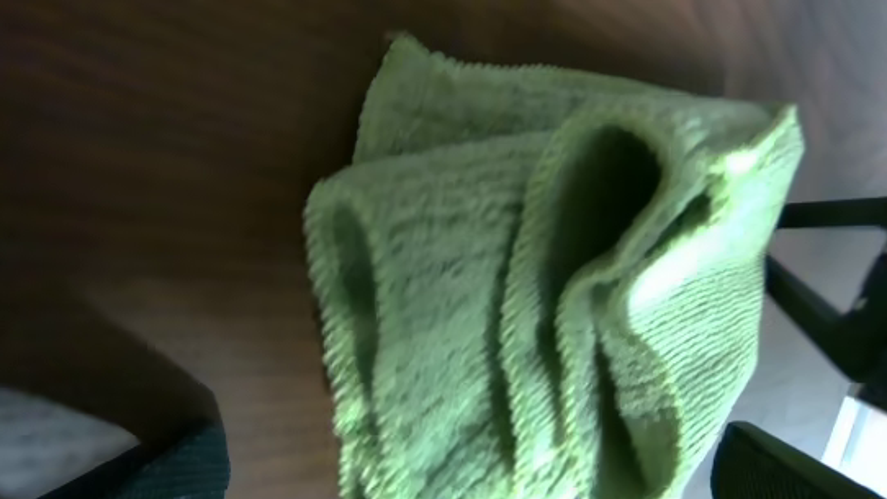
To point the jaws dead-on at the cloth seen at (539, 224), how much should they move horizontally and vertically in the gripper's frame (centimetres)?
1.4 right, then 3.4 up
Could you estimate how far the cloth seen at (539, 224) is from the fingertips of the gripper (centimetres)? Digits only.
4.3
